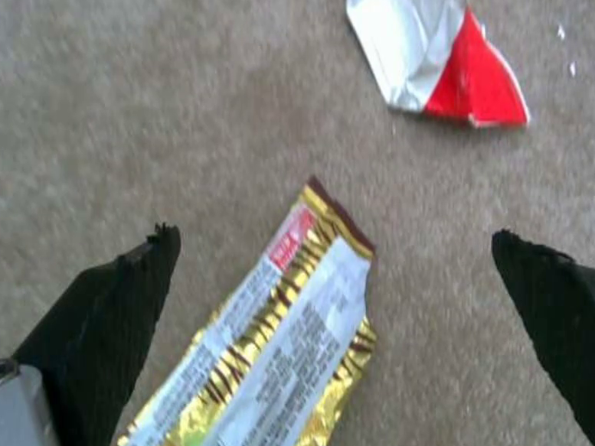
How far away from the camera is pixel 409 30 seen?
0.769ft

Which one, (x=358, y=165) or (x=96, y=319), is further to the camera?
(x=358, y=165)

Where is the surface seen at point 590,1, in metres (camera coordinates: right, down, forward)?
(0.248, -0.141, 0.311)

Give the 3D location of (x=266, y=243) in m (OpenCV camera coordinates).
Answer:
(-0.017, 0.009, 0.207)

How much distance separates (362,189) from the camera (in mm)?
226

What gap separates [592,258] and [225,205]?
232 mm

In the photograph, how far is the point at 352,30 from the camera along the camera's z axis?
0.266 metres

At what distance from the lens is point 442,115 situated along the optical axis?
0.229 metres

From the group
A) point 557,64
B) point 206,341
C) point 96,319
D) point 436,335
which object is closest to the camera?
point 96,319

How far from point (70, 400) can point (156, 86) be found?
18.7 centimetres

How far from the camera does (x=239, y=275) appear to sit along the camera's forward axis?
0.654 ft

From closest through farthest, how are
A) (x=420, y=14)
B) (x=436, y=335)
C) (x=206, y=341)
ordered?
(x=206, y=341) < (x=436, y=335) < (x=420, y=14)

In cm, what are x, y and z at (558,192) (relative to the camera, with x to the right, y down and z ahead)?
(17.6, -1.5, 24.5)

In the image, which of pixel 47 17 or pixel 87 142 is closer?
pixel 87 142

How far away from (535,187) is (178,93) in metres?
0.236

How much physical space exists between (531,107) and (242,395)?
0.820 ft

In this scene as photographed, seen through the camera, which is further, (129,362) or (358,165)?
(358,165)

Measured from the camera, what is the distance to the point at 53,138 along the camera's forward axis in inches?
8.30

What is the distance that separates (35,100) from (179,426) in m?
0.163

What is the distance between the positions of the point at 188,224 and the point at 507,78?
0.218 meters

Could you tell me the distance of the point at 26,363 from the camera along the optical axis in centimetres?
7.0

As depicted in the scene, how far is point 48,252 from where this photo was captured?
0.190 meters

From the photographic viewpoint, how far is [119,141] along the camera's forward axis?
0.707 ft
